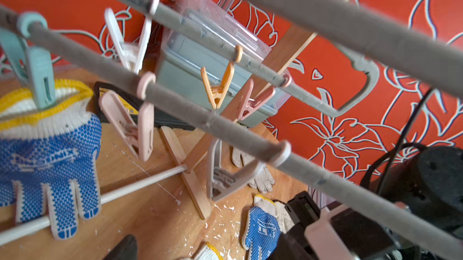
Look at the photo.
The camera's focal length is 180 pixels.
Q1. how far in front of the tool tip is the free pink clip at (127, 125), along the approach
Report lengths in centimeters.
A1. 6.6 cm

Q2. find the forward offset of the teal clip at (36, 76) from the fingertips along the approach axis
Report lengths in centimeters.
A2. 7.1 cm

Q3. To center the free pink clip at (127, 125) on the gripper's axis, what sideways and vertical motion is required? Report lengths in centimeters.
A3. 5.9 cm left, 3.4 cm up

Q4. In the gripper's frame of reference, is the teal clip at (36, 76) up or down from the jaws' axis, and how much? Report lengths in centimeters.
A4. 6.6 cm up

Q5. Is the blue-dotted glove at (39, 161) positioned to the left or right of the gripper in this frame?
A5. left

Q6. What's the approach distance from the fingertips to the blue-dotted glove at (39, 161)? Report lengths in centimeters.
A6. 9.4 cm

